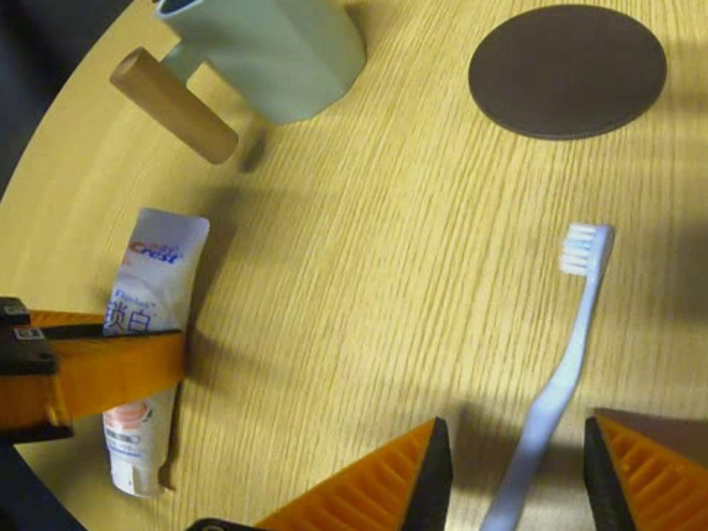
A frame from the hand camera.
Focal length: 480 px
**Next: depth of the spot at pixel <290, 341> minus depth of the spot at pixel <508, 335>.**
about 1.5 in

**The spot at pixel <354, 474> or the spot at pixel <103, 285>, which one's closer?**
the spot at pixel <354, 474>

**Estimate how far the spot at pixel <315, 465> lies from the spot at pixel <477, 85> in the physical scene.**
about 6.8 in

**what's the real distance the spot at pixel <549, 446> to the spot at pixel <508, 335>**
about 1.6 in

**distance from camera to the spot at pixel <549, 446>?**
about 4.8 in

